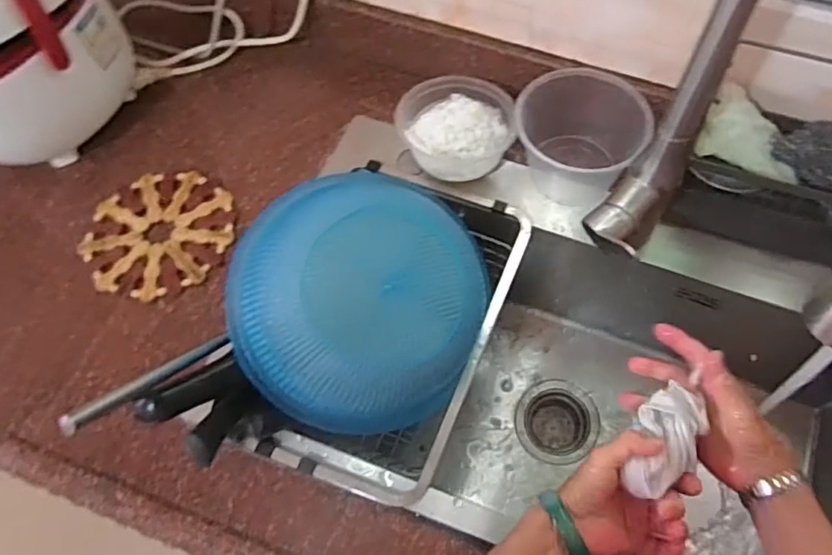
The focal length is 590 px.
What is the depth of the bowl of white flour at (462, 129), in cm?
67.8
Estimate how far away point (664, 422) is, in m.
0.465
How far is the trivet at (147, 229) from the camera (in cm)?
65.7
